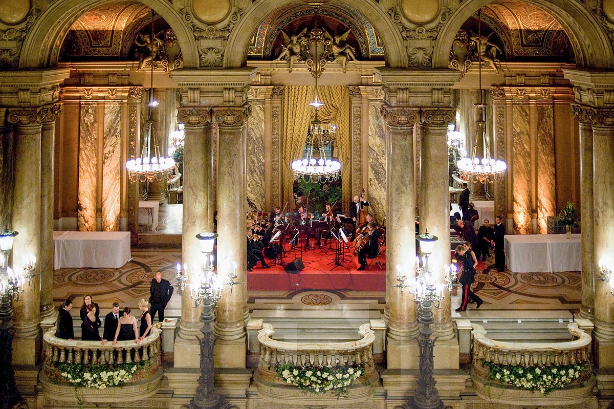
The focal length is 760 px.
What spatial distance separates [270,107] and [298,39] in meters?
2.08

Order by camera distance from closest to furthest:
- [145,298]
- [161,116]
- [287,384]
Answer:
[287,384], [145,298], [161,116]

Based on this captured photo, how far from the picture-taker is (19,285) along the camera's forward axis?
13.2 meters

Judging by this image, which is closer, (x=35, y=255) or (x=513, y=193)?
(x=35, y=255)

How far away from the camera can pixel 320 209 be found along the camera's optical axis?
19.9 meters

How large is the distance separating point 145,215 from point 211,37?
9677 mm

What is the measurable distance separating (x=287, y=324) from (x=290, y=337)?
0.44 metres

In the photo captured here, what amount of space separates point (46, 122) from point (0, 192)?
58.8 inches

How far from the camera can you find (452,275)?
1287 centimetres

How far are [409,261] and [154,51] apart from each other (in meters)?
9.16

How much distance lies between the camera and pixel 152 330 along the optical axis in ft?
43.6

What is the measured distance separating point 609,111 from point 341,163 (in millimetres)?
9333

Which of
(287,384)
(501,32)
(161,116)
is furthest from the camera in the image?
(161,116)

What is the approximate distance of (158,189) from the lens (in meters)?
25.2

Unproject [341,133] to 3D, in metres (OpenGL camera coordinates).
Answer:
(0.97, 2.00, -21.66)

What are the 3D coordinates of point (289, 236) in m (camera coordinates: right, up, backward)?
(-0.46, -0.84, -20.24)

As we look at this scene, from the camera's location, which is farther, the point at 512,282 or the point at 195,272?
the point at 512,282

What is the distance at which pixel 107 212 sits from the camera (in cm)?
1958

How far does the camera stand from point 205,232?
12.6 m

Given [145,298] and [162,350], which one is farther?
[145,298]

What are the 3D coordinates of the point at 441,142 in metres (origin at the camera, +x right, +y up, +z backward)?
(2.32, 1.07, -13.15)

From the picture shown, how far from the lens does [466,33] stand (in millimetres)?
19067

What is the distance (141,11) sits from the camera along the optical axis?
1822 cm
